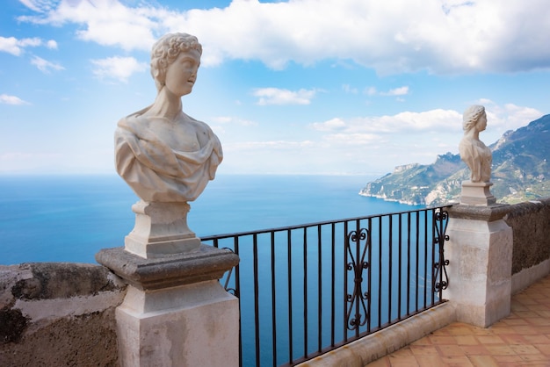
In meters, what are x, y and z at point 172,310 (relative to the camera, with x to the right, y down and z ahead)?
(-0.41, 0.50, 1.55)

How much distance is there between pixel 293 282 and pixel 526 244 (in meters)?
12.4

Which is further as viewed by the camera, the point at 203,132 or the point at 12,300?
the point at 203,132

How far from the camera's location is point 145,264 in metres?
1.45

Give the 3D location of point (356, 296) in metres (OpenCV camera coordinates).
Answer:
(0.62, 0.86, 2.99)

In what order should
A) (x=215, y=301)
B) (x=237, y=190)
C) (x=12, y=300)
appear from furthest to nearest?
1. (x=237, y=190)
2. (x=215, y=301)
3. (x=12, y=300)

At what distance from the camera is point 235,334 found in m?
1.73

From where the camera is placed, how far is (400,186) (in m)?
15.8

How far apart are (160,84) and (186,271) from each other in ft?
2.54

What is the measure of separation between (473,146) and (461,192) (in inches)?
19.9

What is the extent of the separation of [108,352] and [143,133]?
2.99 feet

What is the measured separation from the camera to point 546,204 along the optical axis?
16.5ft

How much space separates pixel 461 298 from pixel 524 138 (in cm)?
1091

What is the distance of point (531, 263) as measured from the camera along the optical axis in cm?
488

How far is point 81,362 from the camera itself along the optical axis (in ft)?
5.08

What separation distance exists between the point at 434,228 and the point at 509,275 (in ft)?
3.15

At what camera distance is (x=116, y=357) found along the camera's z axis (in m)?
1.63

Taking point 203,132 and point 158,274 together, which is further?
point 203,132

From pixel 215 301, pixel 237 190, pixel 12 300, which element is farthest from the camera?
pixel 237 190

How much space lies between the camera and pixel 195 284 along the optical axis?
5.37ft

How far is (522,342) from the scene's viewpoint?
3.32 meters

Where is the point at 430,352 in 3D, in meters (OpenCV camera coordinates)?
(1.24, 1.35, 3.14)

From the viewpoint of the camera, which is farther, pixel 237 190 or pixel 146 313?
pixel 237 190
